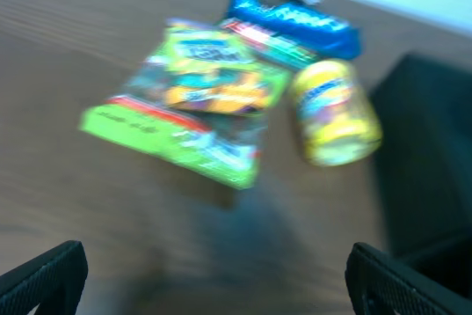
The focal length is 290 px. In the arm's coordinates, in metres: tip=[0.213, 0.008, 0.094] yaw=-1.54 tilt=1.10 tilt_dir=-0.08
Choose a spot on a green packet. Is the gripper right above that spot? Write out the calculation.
Green packet: at (206, 142)
Spot straight below the gripper: (177, 308)
Error right in the image ≈ 0.011 m
Error up in the image ≈ 0.113 m
Image right, in the arm's axes = (cos(yaw), sin(yaw)) = (cos(-1.54), sin(-1.54)) = (0.031, -1.000)
Image up, in the arm's axes = (-sin(yaw), cos(yaw)) = (1.000, 0.031)
Move = error right × image right + error up × image up = 0.011 × (0.031, -1.000) + 0.113 × (1.000, 0.031) = (0.113, -0.007) m
Goal = tip + move = (0.213, 0.008) + (0.113, -0.007) = (0.326, 0.001) m
Distance to move = √(0.113² + (-0.007)²) = 0.113 m
Lined up (within 0.02 m)? 0.113 ≥ 0.02, so no
